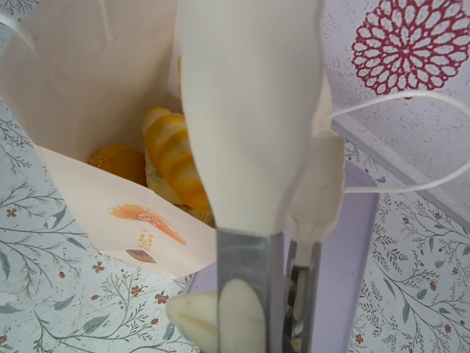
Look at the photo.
(1) From the tips of the fingers, how far forward along the approach axis is the lilac tray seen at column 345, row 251?
Solution: 32.2 cm from the fingertips.
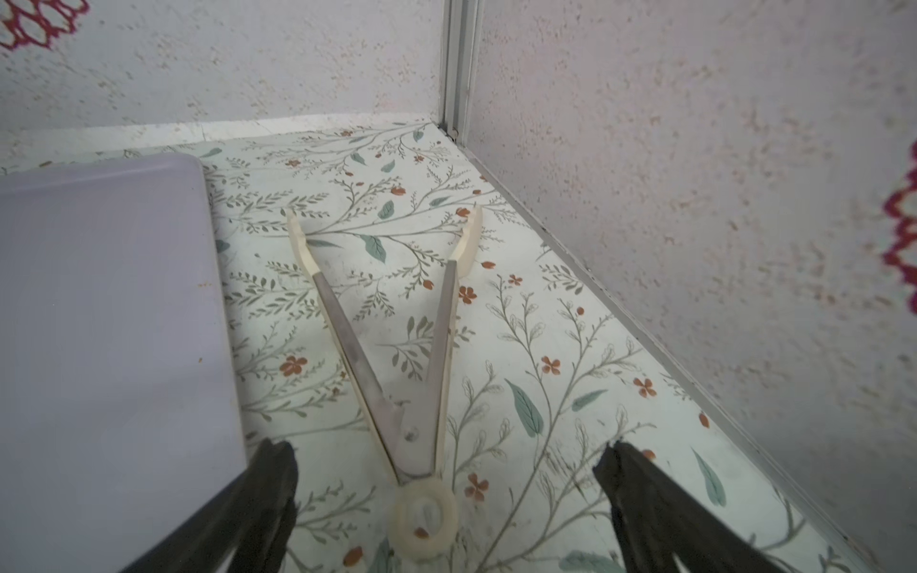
(2) From the tips of the fingers, how far forward along the approach axis is the lilac tray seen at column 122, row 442?
Solution: 4.9 cm from the fingertips.
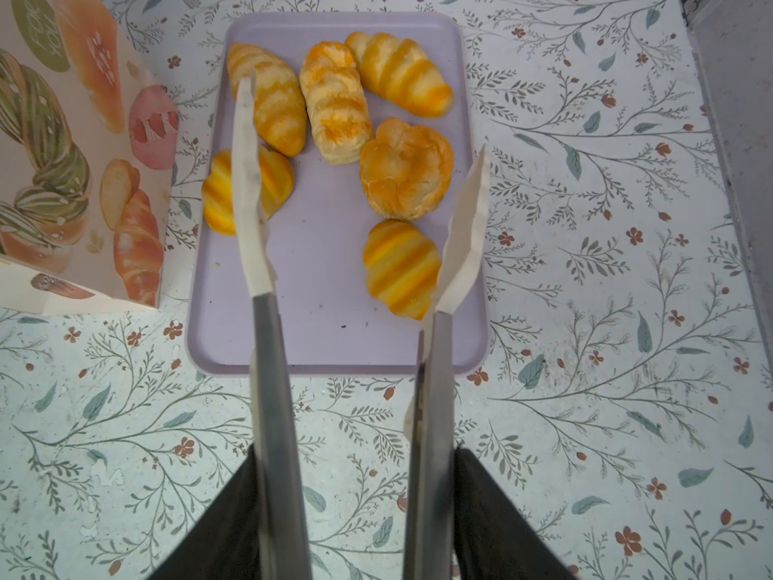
(3) From the tips of the fingers, how far forward along the approach axis is the twisted bread roll seen at column 329, row 77?
Solution: 29.5 cm from the fingertips.
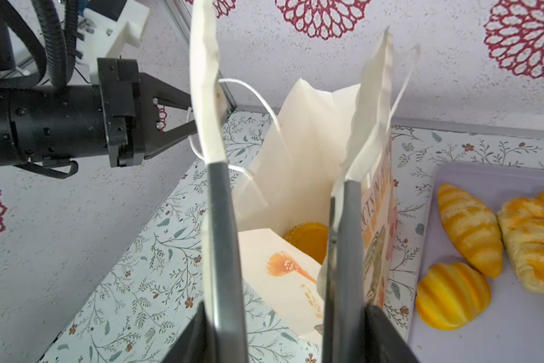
(4) From the tips of the fingers, how far forward along the approach axis is the speckled bread seen at column 538, row 251?
Solution: 20.2 cm from the fingertips.
